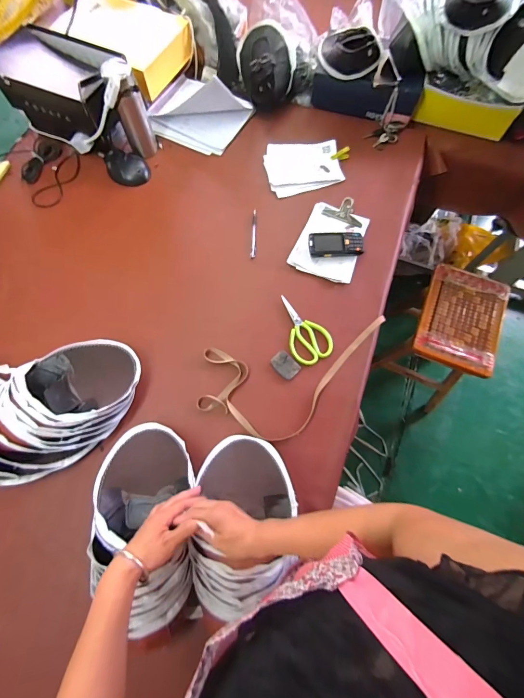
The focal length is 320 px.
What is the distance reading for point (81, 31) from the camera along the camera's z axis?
952mm

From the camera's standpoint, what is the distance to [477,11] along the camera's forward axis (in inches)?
32.59

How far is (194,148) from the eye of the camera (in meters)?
1.035

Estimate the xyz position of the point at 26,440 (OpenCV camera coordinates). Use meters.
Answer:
(-0.461, 0.179, 0.635)

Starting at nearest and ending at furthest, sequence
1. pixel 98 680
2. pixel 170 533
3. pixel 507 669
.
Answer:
pixel 507 669 < pixel 98 680 < pixel 170 533

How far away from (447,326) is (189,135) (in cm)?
102.7

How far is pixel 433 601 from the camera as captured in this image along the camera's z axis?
0.209 m

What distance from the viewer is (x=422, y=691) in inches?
6.97

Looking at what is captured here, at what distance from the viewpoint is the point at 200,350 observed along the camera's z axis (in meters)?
0.805

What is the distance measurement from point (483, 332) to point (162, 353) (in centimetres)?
97.5

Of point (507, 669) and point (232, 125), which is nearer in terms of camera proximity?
point (507, 669)

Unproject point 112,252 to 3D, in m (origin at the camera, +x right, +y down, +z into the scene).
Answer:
(-0.392, -0.252, 0.851)

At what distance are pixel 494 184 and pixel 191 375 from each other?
1.208m

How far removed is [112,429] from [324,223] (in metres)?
0.756

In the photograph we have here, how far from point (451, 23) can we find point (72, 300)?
125.0cm

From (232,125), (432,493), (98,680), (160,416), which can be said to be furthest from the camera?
(432,493)

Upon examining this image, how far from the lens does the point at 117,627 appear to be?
0.423 metres

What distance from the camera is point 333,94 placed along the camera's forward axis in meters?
1.015

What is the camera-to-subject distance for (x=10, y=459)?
25.17 inches

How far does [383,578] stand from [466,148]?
1291 mm

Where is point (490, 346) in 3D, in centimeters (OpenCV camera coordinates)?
(71.5, -0.7, 101.6)

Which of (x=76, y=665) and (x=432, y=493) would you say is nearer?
(x=76, y=665)

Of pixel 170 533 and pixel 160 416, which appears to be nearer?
pixel 170 533
